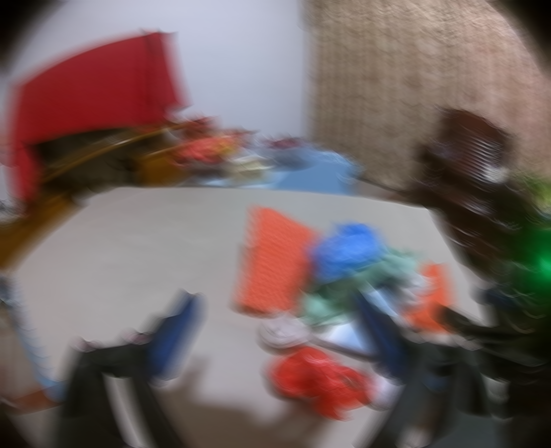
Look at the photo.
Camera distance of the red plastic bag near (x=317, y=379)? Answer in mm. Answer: ~141 mm
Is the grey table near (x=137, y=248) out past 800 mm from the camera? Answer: Nope
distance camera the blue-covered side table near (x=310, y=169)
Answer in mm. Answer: ~727 mm
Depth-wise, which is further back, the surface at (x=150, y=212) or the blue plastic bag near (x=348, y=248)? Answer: The surface at (x=150, y=212)
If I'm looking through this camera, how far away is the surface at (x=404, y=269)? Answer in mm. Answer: ~198 mm
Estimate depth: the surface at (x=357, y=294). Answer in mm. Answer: ~103 mm
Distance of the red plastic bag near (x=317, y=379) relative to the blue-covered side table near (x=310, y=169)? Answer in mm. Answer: ~690 mm
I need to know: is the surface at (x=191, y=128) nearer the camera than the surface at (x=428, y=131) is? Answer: Yep
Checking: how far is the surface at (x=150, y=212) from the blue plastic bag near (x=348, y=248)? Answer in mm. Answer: ~492 mm
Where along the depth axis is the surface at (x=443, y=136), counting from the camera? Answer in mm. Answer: ~1162 mm
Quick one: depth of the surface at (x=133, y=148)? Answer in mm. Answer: ~1110 mm
